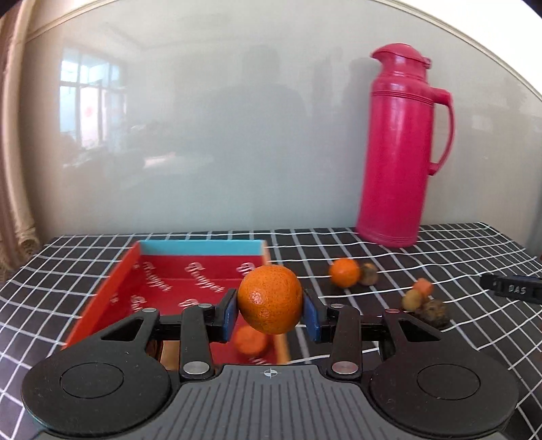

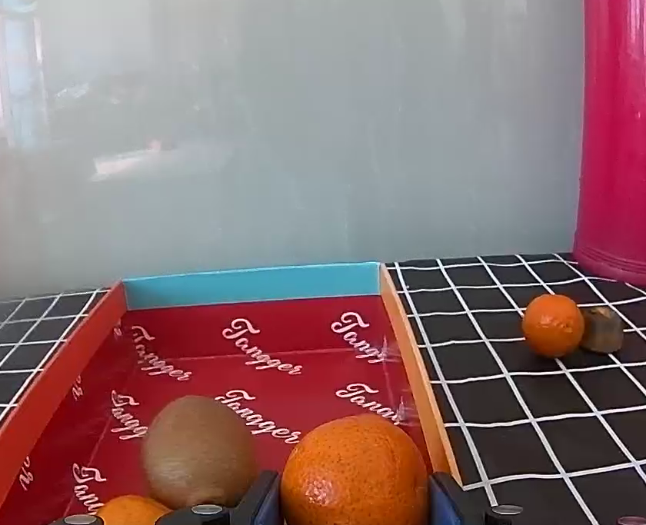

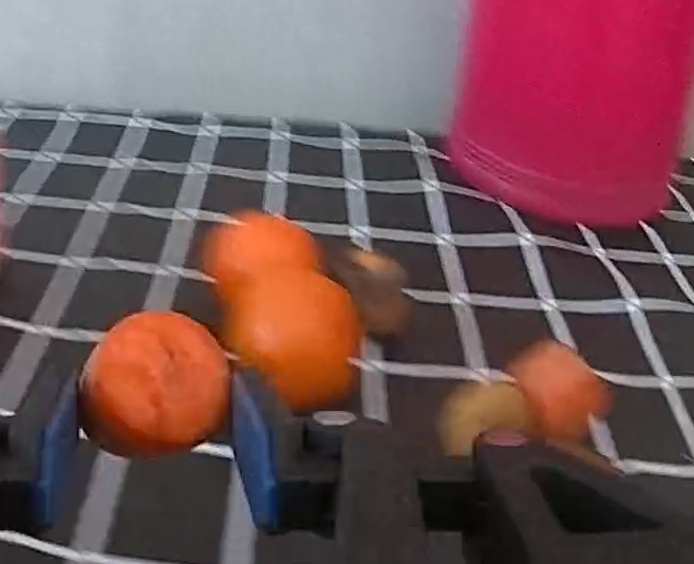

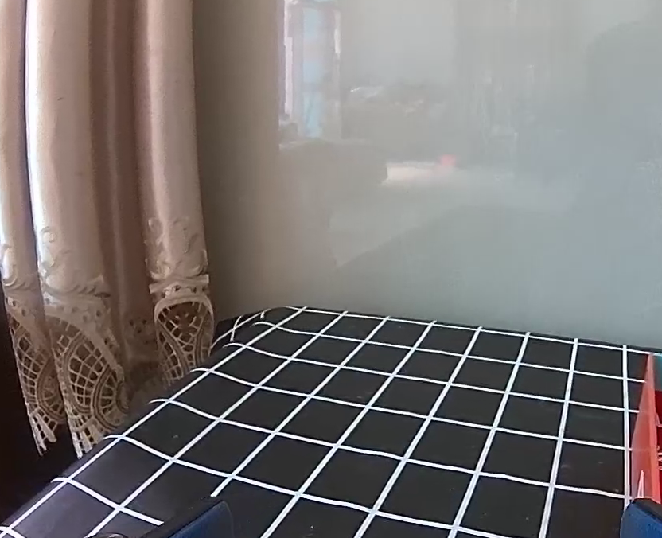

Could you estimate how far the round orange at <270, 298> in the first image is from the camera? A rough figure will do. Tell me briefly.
Around 0.12 m.
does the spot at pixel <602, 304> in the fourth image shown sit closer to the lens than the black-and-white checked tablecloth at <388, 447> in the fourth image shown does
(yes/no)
No.
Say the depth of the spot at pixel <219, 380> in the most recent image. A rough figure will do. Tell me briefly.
Around 0.40 m.
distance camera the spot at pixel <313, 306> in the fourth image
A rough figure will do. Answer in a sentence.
The camera is 0.59 m from the spot at pixel <313, 306> in the fourth image.
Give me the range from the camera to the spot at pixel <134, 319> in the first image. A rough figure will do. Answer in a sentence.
It's 0.08 m away.
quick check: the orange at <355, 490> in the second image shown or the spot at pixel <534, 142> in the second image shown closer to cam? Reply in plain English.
The orange at <355, 490> in the second image shown, by the look of it.
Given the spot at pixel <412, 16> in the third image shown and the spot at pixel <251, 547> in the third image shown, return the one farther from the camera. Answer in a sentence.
I think the spot at pixel <412, 16> in the third image shown.
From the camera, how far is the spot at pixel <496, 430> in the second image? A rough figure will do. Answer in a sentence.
That's 0.27 m.
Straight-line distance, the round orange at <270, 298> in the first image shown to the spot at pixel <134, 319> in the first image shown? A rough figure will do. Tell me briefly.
Estimated: 0.07 m.
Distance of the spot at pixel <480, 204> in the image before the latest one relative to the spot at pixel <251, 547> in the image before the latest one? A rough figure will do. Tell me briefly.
Somewhere around 0.23 m.
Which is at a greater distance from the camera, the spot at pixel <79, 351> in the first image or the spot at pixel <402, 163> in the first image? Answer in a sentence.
That would be the spot at pixel <402, 163> in the first image.
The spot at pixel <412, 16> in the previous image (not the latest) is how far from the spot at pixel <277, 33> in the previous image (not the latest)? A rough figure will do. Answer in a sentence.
That's roughly 0.08 m.
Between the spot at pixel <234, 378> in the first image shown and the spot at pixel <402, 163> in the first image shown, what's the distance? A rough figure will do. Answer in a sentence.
I get 0.44 m.
